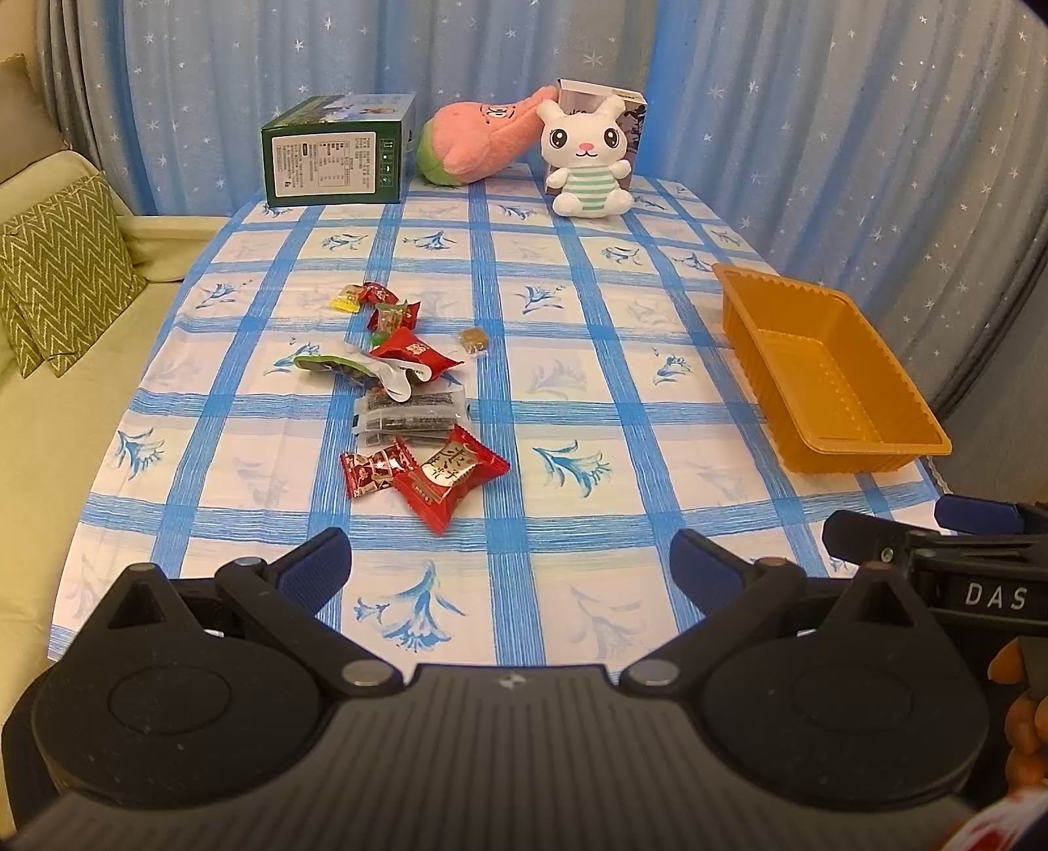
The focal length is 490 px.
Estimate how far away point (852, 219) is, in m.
0.857
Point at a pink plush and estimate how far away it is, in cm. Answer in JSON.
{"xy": [471, 140], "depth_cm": 63.9}
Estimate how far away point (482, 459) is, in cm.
32.7
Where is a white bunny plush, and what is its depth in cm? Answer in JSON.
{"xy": [583, 146], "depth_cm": 59.8}
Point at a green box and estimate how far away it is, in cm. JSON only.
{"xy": [336, 148], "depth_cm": 57.1}
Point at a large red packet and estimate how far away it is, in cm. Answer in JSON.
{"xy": [434, 486], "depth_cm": 30.8}
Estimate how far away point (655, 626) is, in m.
0.280
